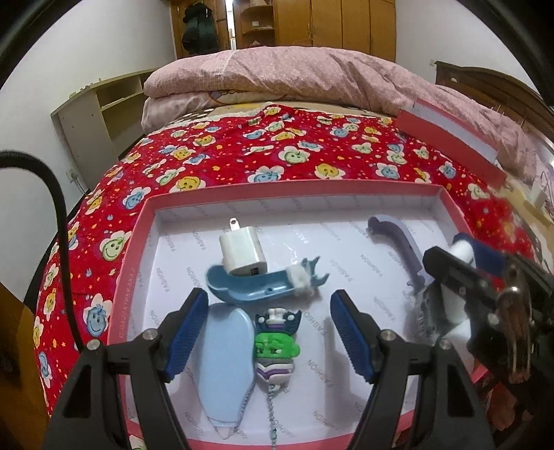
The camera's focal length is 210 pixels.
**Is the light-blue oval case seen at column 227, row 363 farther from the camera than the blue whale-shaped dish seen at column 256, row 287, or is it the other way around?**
The blue whale-shaped dish.

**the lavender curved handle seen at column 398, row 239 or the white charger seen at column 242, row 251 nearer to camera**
The white charger.

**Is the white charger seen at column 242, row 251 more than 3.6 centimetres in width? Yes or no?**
No.

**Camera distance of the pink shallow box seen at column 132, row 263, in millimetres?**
Roughly 128 millimetres.

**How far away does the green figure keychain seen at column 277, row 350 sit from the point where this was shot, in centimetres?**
Roughly 10.2 centimetres.

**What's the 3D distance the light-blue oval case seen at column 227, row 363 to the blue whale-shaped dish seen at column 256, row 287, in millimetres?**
Roughly 50 millimetres.

